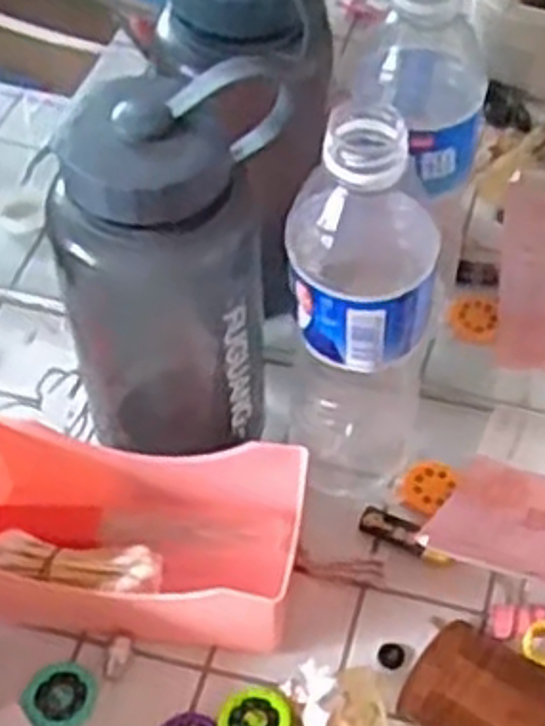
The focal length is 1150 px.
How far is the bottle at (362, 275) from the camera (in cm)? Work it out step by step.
Endpoints: (362, 104), (362, 497)
Real size ≈ 17.4 cm
Apparent size = 497 − 104 = 393 px
Depth = focal length × real size ÷ apparent size = 1150 × 17.4 ÷ 393 = 50.9 cm
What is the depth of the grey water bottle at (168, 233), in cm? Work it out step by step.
Endpoints: (156, 73), (153, 454)
Real size ≈ 17.1 cm
Apparent size = √((156 − 153)² + (454 − 73)²) = 381 px
Depth = focal length × real size ÷ apparent size = 1150 × 17.1 ÷ 381 = 51.6 cm
